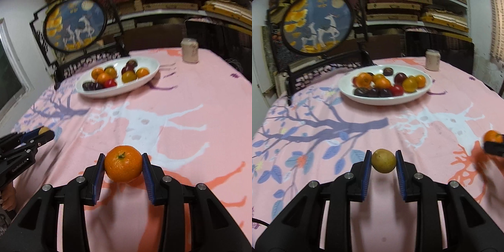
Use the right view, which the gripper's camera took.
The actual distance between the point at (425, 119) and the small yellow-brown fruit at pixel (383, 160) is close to 15.1 centimetres.
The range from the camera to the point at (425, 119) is 22.1 centimetres.
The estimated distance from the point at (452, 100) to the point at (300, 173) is 37.0 centimetres.
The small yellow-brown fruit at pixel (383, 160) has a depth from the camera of 10.5 centimetres.
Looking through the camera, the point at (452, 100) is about 26.3 centimetres away.
